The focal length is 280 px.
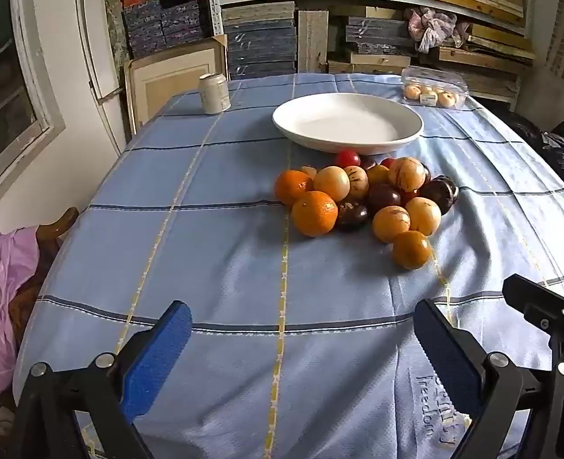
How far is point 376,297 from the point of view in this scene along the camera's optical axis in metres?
0.238

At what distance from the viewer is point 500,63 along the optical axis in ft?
3.260

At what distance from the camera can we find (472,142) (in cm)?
41.9

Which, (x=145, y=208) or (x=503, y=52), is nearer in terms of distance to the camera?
(x=145, y=208)

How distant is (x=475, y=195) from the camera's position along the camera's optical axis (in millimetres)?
311

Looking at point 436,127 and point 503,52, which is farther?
point 503,52

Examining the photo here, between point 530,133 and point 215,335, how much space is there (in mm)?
1734

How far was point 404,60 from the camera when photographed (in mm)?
1212

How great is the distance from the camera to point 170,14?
3.734ft

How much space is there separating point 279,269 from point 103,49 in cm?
167.8

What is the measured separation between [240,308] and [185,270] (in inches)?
3.11

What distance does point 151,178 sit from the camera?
15.96 inches

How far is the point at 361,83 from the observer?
653 millimetres

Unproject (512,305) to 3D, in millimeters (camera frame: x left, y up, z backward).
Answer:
(-125, -43, -107)

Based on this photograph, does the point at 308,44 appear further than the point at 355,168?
Yes

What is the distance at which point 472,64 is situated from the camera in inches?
40.85

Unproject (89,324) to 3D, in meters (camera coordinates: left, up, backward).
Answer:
(0.211, -0.103, -0.233)

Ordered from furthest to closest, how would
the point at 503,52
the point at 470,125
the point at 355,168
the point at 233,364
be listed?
the point at 503,52
the point at 470,125
the point at 355,168
the point at 233,364

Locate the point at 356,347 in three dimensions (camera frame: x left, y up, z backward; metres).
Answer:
(-0.060, -0.097, -0.206)

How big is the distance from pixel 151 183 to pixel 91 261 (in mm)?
158

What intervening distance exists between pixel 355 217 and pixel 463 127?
1.324ft

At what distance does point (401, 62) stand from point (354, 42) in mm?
287

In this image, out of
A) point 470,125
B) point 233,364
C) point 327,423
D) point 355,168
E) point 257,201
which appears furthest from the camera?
point 470,125
